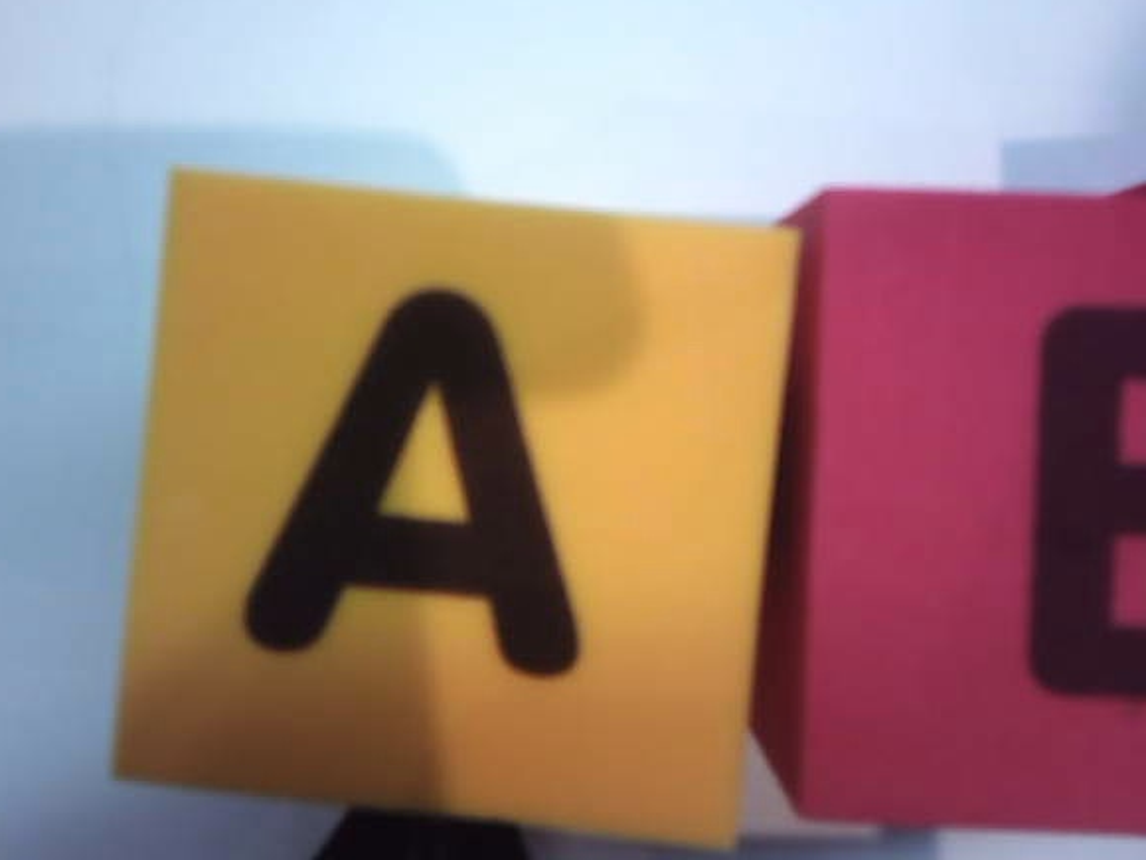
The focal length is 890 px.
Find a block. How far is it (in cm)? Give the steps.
Position in the image: (463, 443)
Edges: (144, 473), (765, 539)
Size in pixels = √((765 − 144)² + (539 − 473)²) = 624 px
Actual size ≈ 4.9 cm
Depth = focal length × actual size / size in pixels = 890 × 4.9 / 624 = 7.0 cm
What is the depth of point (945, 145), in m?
0.120
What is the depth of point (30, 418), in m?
0.123
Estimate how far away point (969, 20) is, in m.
0.119
